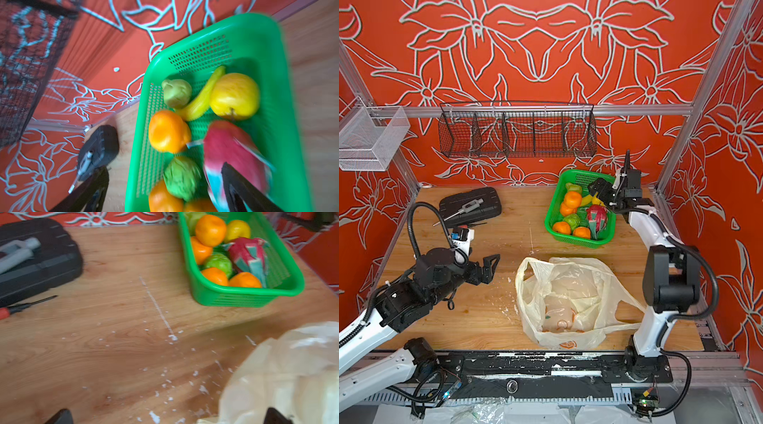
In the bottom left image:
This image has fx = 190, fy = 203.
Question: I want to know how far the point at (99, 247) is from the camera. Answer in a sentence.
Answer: The point at (99, 247) is at a depth of 48.5cm.

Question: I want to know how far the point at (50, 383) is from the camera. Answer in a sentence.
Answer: The point at (50, 383) is at a depth of 30.5cm.

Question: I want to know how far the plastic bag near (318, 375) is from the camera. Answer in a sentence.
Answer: The plastic bag near (318, 375) is at a depth of 20.9cm.

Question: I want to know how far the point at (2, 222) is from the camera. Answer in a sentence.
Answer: The point at (2, 222) is at a depth of 46.1cm.

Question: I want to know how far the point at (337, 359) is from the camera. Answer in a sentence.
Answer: The point at (337, 359) is at a depth of 21.9cm.

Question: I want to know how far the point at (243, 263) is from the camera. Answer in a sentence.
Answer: The point at (243, 263) is at a depth of 47.8cm.

